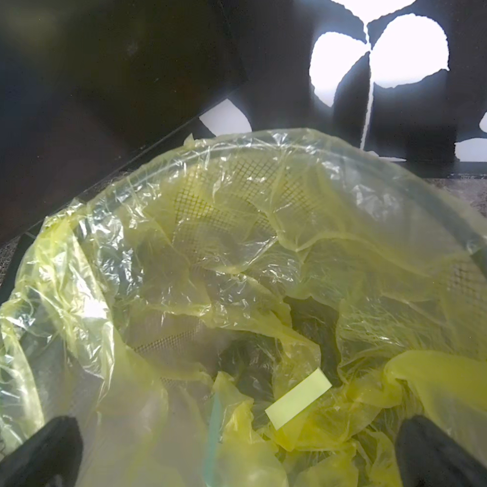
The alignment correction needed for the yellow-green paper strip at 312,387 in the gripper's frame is 7.4 centimetres right and 17.0 centimetres down.
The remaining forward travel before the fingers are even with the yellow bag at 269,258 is 16.8 centimetres.
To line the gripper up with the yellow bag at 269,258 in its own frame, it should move 2.6 centimetres right and 3.8 centimetres down.
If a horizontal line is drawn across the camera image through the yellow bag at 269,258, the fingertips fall below it.
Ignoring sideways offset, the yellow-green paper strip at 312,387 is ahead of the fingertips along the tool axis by 16.5 centimetres.
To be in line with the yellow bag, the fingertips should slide 2.6 centimetres right.
